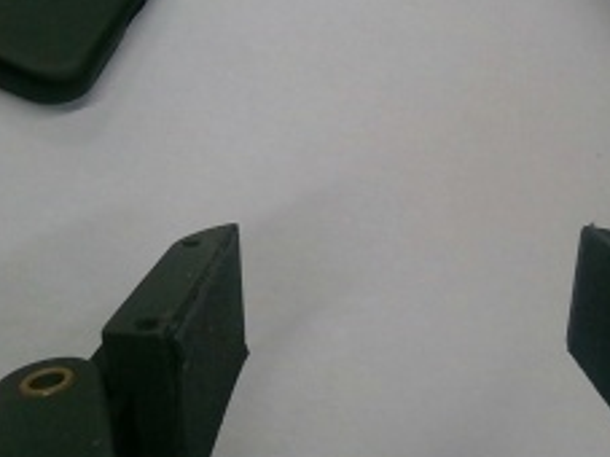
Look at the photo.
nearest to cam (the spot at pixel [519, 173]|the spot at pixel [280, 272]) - The spot at pixel [280, 272].
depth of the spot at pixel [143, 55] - 18cm.
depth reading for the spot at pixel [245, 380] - 15cm.
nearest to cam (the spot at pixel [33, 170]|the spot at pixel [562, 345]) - The spot at pixel [33, 170].
